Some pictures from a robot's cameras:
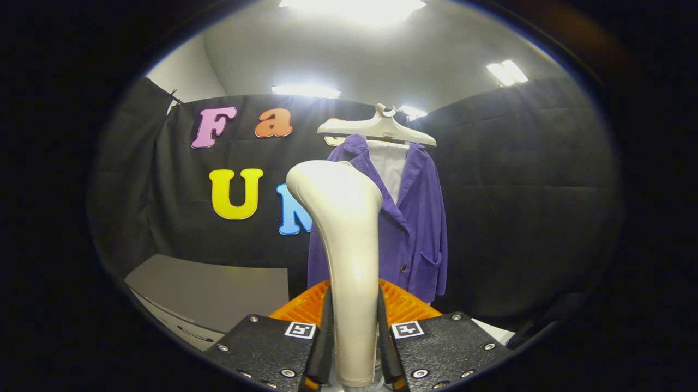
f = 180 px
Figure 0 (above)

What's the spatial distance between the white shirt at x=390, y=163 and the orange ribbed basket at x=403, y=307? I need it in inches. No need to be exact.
17 in.
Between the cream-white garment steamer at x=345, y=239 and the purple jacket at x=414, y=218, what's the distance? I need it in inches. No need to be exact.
15 in.
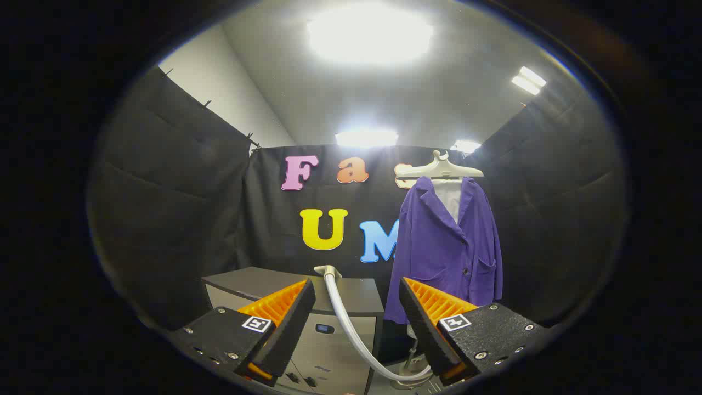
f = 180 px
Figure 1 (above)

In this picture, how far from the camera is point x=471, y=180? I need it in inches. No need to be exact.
24 in.
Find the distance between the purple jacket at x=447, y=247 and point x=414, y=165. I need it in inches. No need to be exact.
37 in.
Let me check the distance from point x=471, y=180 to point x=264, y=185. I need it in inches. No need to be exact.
49 in.
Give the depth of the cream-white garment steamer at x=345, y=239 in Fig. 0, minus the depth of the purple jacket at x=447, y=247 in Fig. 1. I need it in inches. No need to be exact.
-16 in.
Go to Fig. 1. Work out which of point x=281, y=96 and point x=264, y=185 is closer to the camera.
Point x=264, y=185.
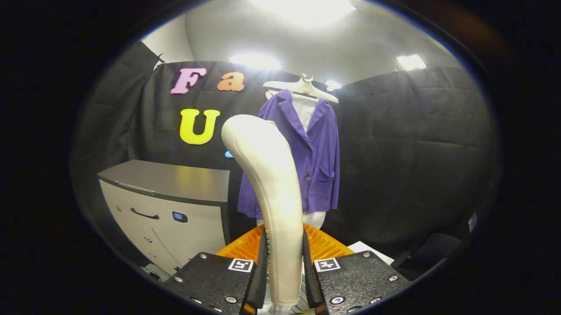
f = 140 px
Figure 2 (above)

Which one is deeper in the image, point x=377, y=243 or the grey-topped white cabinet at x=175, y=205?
Point x=377, y=243.
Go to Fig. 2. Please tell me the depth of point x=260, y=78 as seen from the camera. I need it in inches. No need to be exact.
29 in.
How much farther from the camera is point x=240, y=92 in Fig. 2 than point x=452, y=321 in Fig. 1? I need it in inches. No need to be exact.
25 in.
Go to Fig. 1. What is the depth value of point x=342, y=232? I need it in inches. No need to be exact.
44 in.
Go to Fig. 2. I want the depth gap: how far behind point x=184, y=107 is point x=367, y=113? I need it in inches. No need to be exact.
4 in.
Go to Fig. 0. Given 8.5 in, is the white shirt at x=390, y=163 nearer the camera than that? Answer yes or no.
No.
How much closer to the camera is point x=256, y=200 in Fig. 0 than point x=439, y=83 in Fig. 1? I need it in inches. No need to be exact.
24 in.
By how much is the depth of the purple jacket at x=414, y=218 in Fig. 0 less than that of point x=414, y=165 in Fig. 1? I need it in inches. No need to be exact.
33 in.
